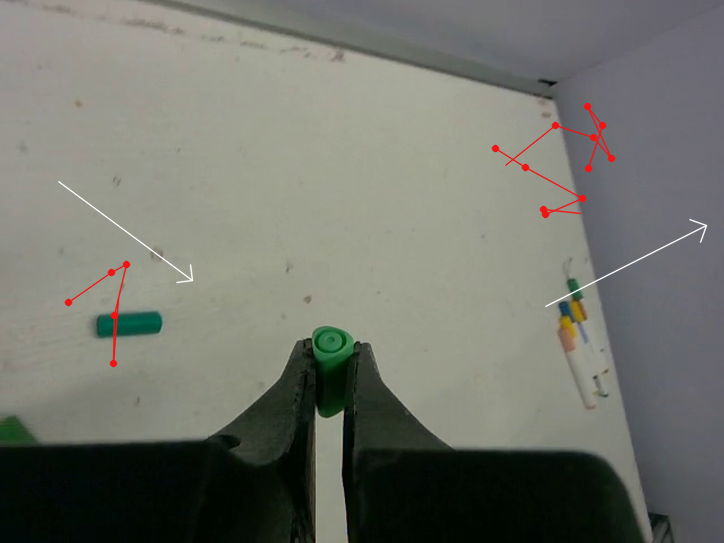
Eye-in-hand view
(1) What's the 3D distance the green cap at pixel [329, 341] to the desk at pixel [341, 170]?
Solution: 259 mm
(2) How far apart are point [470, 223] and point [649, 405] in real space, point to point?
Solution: 479 mm
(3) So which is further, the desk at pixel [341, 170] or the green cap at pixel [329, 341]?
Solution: the desk
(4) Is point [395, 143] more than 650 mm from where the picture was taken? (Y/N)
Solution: N
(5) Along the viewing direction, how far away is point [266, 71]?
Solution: 329 mm
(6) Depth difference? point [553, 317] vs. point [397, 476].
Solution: 538 mm
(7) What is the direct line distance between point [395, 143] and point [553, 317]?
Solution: 320 mm
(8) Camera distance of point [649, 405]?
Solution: 693 mm
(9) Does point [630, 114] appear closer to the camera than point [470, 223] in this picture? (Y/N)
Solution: N
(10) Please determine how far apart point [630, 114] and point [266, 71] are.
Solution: 582 mm
